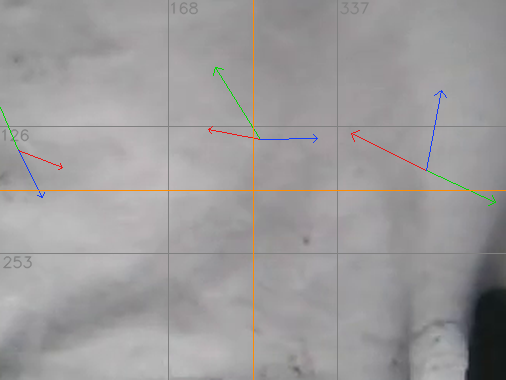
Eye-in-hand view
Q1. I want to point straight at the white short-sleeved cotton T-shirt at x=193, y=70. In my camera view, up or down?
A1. up

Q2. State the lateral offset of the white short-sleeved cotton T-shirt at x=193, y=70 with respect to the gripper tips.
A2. left 0.5 centimetres

